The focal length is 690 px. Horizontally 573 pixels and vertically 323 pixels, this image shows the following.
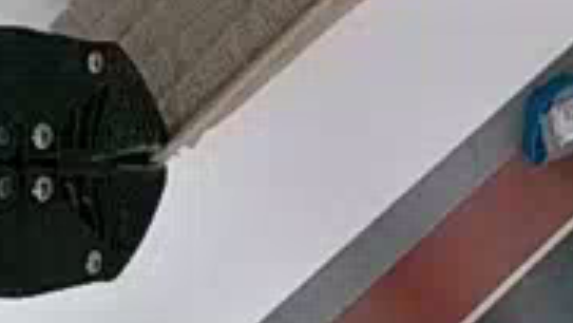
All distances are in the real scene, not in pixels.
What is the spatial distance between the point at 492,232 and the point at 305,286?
0.940m

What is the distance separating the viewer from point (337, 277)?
2229 mm

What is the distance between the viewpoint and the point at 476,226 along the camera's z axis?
258.3cm

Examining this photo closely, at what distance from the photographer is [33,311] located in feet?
1.654

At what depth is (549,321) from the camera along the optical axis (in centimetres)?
377.6

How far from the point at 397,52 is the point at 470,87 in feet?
0.360

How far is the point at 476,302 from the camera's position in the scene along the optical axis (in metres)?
3.021

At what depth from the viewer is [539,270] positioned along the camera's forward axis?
322.3cm

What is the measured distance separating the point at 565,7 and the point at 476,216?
2.003 metres

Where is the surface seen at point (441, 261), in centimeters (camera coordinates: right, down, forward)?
(59.7, 38.3, 257.7)

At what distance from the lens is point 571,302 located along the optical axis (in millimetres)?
3829

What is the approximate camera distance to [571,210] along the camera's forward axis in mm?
3020

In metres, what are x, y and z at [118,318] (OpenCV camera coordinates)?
(-0.125, 0.120, 0.552)

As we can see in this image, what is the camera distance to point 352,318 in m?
2.461

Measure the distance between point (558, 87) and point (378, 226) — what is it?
77.7 cm

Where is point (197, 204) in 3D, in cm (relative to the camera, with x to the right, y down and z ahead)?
(-6.3, 3.2, 52.8)
